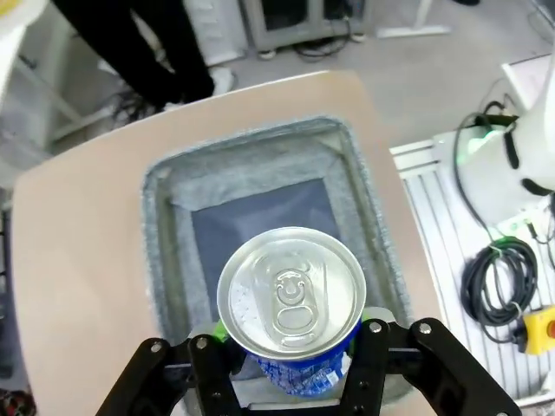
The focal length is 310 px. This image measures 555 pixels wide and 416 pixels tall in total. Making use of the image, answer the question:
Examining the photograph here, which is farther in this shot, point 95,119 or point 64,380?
point 95,119

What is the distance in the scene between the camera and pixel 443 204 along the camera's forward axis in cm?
48.8

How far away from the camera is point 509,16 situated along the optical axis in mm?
1489

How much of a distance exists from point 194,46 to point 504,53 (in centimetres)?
178.9

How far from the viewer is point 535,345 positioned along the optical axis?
1.188 feet

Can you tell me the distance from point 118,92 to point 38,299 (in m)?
1.542

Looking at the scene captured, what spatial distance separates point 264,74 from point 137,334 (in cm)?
138.7

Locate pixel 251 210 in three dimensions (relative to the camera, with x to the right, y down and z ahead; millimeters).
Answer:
(-30, -3, 361)

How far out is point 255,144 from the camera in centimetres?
33.6

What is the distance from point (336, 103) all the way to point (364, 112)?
0.131 feet

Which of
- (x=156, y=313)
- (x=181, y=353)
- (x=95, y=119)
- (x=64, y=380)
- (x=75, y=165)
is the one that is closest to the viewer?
(x=181, y=353)

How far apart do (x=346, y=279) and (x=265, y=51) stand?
1557 mm

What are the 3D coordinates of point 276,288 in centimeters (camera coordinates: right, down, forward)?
(0.0, 2.6, 10.6)

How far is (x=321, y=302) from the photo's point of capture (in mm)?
103

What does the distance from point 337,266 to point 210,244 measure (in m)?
0.263

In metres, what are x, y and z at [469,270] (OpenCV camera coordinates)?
(0.308, 0.093, 0.434)

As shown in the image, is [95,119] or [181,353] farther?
[95,119]

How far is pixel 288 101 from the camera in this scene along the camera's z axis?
1.330 ft

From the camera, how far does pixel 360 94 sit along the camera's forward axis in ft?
1.319

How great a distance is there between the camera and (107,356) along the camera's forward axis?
0.332 meters

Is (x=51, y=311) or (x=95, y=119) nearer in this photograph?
(x=51, y=311)

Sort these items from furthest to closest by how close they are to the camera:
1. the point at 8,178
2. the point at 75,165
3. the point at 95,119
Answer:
the point at 95,119, the point at 8,178, the point at 75,165

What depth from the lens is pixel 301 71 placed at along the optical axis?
56.48 inches
